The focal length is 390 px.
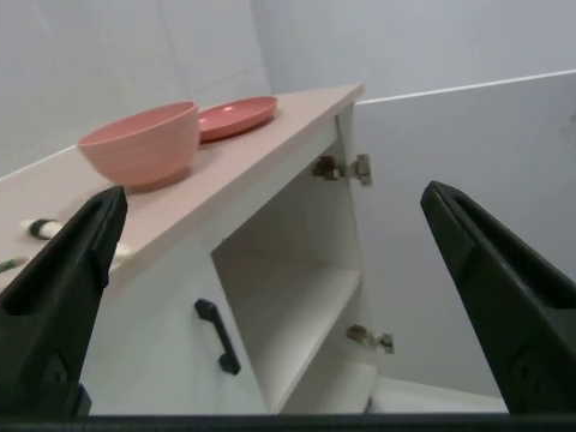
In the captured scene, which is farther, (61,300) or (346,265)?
(346,265)

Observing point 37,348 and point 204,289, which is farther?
point 204,289

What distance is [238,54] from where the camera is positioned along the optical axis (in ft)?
4.520

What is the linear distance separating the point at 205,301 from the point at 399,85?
1074mm

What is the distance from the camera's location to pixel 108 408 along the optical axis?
33.9cm

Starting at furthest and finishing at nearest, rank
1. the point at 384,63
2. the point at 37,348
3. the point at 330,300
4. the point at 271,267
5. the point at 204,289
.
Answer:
the point at 384,63, the point at 271,267, the point at 330,300, the point at 204,289, the point at 37,348

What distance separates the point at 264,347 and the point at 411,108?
0.475 m

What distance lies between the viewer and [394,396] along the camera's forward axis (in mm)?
1022

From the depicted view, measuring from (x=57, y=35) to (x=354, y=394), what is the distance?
1.058 metres

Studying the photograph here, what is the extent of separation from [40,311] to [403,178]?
690 millimetres

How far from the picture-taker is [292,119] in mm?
620

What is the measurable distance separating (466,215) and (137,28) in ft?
3.731

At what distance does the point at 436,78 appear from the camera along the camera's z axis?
1.225 m

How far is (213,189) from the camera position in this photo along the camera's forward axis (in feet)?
1.403

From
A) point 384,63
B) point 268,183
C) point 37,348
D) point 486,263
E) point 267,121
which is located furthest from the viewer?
point 384,63

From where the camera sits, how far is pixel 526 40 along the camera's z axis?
1090mm

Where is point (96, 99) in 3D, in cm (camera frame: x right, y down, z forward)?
(-47.6, -29.0, 94.3)

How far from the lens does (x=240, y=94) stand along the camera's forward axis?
138.1 centimetres

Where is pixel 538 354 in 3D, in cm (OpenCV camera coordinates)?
(5.0, 2.8, 8.5)

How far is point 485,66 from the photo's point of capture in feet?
3.796

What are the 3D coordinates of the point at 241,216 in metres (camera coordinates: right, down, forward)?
(-0.059, 0.001, 0.488)

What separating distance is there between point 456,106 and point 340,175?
0.720ft

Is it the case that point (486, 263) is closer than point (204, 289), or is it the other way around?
point (486, 263)
